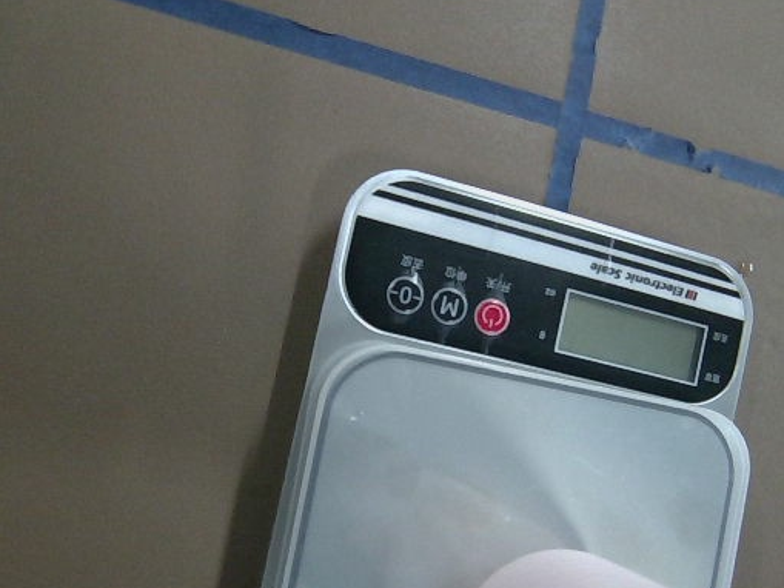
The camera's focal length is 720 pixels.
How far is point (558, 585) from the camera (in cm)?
19.2
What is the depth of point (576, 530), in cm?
22.2
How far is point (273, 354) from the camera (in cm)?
22.9
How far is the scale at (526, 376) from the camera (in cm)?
23.3
